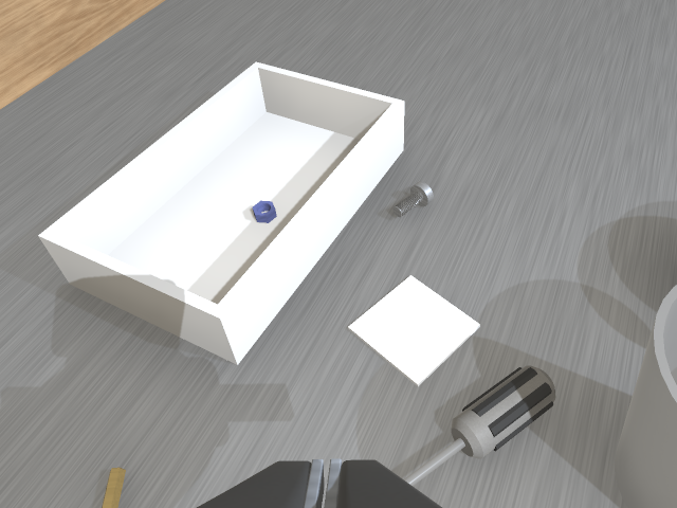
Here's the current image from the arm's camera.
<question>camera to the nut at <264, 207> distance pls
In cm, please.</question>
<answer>about 36.2 cm</answer>
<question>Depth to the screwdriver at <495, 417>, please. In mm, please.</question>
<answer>about 240 mm</answer>
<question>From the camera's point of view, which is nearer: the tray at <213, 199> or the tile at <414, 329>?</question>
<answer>the tile</answer>
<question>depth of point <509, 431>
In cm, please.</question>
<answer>about 24.2 cm</answer>
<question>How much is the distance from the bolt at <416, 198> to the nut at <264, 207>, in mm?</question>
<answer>about 95 mm</answer>
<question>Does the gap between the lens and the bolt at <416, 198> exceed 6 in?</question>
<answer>yep</answer>
